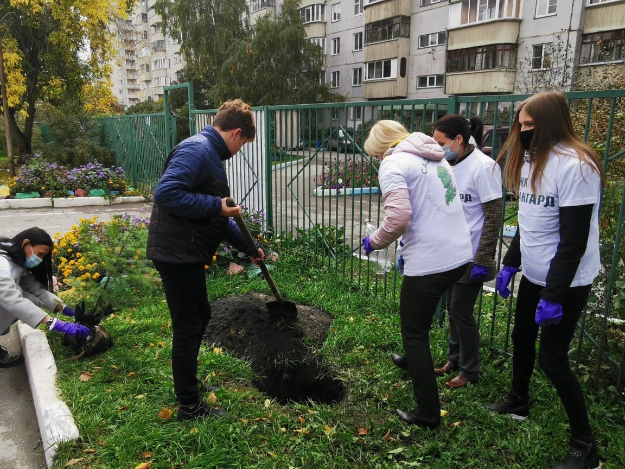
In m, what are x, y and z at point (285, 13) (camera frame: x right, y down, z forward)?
(-1.69, -13.57, 28.83)

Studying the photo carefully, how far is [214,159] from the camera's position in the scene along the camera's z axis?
2.55 metres

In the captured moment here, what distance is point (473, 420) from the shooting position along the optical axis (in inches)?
110

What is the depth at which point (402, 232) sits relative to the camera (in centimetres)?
246

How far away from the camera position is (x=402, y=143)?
2.51 meters

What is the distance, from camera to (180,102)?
31.0m

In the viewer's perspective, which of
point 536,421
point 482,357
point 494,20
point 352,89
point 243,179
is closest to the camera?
point 536,421

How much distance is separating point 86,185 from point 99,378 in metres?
9.31

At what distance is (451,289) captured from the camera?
327 cm

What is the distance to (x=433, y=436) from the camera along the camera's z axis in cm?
268

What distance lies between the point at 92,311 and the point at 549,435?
3.23 meters

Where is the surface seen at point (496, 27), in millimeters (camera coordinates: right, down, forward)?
(8885, -9984, 22594)

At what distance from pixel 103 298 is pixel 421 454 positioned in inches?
102

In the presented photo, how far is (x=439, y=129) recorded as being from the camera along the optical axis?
3.00 metres

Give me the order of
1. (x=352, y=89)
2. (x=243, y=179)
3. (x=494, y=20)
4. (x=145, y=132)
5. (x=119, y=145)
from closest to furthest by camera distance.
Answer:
(x=243, y=179)
(x=145, y=132)
(x=119, y=145)
(x=494, y=20)
(x=352, y=89)

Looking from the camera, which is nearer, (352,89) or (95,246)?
(95,246)

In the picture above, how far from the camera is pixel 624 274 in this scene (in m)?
2.78

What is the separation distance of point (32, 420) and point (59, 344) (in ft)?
2.36

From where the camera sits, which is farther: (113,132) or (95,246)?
(113,132)

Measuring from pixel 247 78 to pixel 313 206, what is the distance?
66.4 feet

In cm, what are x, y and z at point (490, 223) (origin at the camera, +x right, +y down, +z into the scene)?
(113, -7, 297)

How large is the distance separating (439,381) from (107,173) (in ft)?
36.2

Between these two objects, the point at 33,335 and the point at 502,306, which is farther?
the point at 502,306
